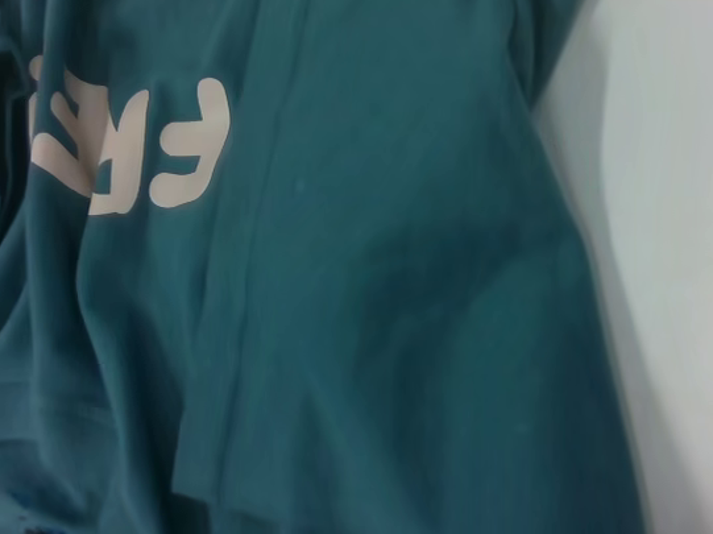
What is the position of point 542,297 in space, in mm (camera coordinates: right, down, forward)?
(50, 8, 214)

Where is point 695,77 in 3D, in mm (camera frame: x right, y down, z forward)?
(87, -49, 204)

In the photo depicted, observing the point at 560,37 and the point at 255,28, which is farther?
the point at 255,28

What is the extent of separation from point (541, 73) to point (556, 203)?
40 millimetres

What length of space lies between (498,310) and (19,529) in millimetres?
213

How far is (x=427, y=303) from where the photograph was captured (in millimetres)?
230

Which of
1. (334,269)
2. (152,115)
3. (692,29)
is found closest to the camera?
(692,29)

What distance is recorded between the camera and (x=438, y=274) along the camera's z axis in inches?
9.04

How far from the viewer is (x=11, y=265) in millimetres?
322

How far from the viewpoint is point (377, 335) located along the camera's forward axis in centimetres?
23.7

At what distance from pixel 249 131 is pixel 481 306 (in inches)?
4.33

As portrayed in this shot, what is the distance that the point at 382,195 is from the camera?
242 millimetres

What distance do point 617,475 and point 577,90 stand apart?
0.338 feet

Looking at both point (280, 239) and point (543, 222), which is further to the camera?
point (280, 239)

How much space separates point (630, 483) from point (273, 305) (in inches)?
4.76

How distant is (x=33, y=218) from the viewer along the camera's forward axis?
300mm

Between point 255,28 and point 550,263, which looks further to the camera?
point 255,28

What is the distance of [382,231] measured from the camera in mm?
241

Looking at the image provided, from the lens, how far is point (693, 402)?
7.63 inches

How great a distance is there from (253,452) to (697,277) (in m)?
0.14

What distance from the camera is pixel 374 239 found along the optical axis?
242mm

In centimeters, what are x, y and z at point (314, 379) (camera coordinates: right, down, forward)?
(-1.3, 3.4, 24.6)

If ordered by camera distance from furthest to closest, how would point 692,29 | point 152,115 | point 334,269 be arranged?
point 152,115 > point 334,269 > point 692,29
